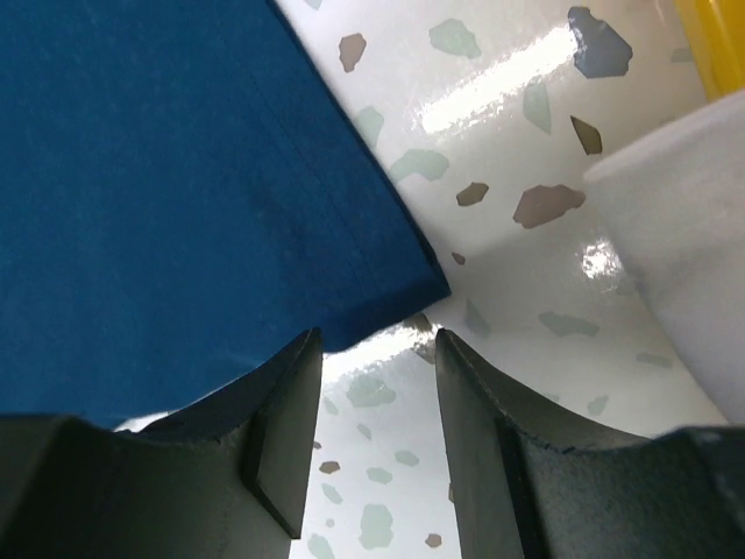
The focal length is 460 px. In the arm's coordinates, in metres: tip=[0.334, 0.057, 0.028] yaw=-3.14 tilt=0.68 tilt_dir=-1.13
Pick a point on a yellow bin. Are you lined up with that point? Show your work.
Yellow bin: pixel (712, 22)
Going straight down, the gripper lands at: (393, 324)
Offset right in the image: about 0.079 m
Offset up in the image: about 0.087 m
Image right, in the arm's axes = (cos(yaw), sin(yaw)) = (cos(-3.14), sin(-3.14)) = (-1.000, -0.002)
Image up, in the arm's axes = (-sin(yaw), cos(yaw)) = (0.002, -1.000)
Move = offset right * image right + offset up * image up = 0.079 * (-1.000, -0.002) + 0.087 * (0.002, -1.000) = (-0.079, -0.087) m
New position = tip + move = (0.334, 0.057) + (-0.079, -0.087) = (0.255, -0.030) m
Distance to move = sqrt((-0.079)^2 + (-0.087)^2) = 0.118 m
Lined up (within 0.02 m)? 0.118 >= 0.02, so no
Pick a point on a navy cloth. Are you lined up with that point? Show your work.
Navy cloth: pixel (198, 210)
Going straight down, the gripper lands at: (393, 324)
Offset right in the image: about -0.078 m
Offset up in the image: about 0.038 m
Image right, in the arm's axes = (cos(yaw), sin(yaw)) = (cos(-3.14), sin(-3.14)) = (-1.000, -0.002)
Image up, in the arm's axes = (-sin(yaw), cos(yaw)) = (0.002, -1.000)
Move = offset right * image right + offset up * image up = -0.078 * (-1.000, -0.002) + 0.038 * (0.002, -1.000) = (0.078, -0.038) m
New position = tip + move = (0.334, 0.057) + (0.078, -0.038) = (0.412, 0.019) m
Distance to move = sqrt(0.078^2 + (-0.038)^2) = 0.087 m
Lined up (within 0.02 m)? 0.087 >= 0.02, so no
